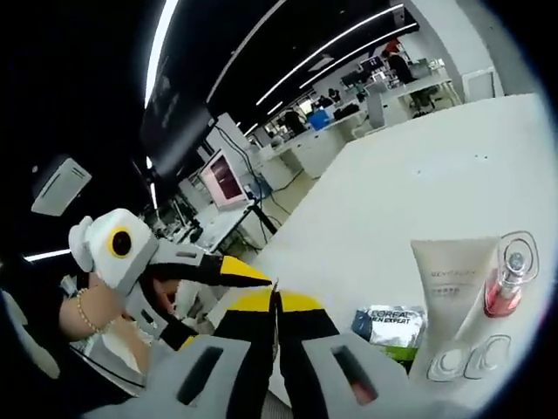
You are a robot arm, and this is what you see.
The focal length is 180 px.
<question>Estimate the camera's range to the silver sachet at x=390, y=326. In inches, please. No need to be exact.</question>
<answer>about 7 inches</answer>
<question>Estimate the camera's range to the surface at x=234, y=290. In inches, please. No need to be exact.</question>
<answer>about 21 inches</answer>
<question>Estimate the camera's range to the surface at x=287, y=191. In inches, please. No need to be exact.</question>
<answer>about 143 inches</answer>
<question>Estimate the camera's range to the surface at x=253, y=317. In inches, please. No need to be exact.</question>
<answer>about 3 inches</answer>
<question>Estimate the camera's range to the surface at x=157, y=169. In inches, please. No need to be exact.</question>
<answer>about 35 inches</answer>
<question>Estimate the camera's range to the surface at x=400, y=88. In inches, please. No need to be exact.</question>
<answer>about 74 inches</answer>
